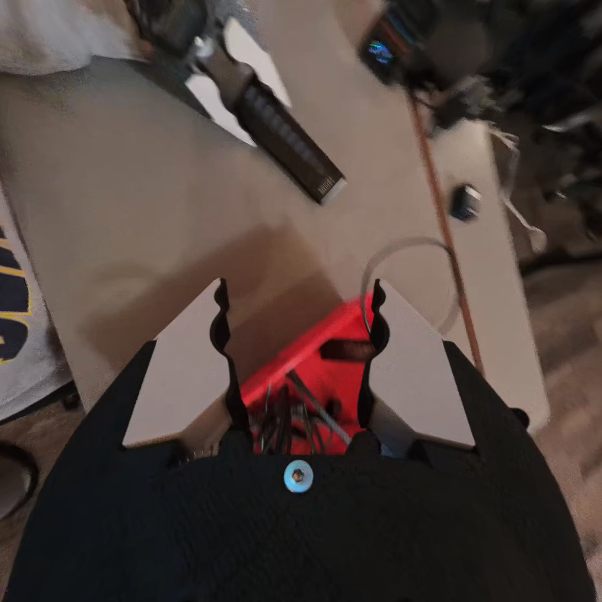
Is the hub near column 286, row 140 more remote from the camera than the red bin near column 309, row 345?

yes

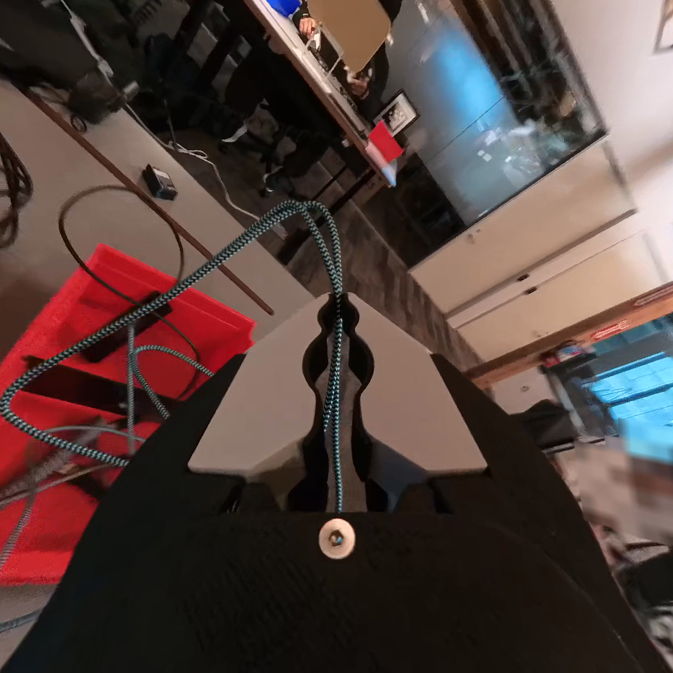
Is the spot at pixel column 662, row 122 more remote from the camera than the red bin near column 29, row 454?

yes

